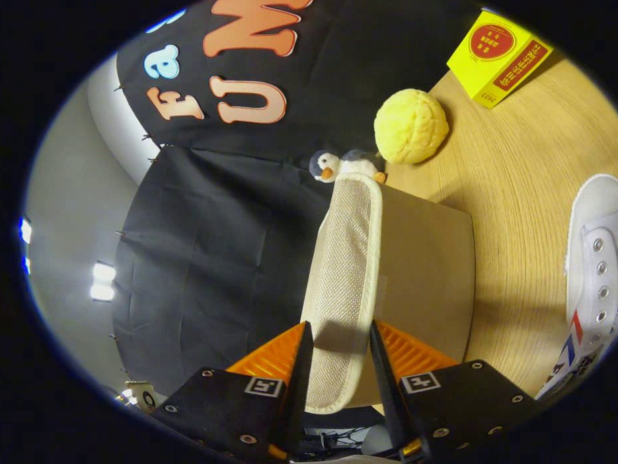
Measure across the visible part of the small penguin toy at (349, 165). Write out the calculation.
Physical size ≈ 21.1 cm
Opposite edges: (309, 165), (384, 166)
Size in pixels = sqrt((384 - 309)^2 + (166 - 165)^2) = 75 px
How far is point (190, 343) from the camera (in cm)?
76.6
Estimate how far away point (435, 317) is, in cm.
18.1
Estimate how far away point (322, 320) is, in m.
0.136
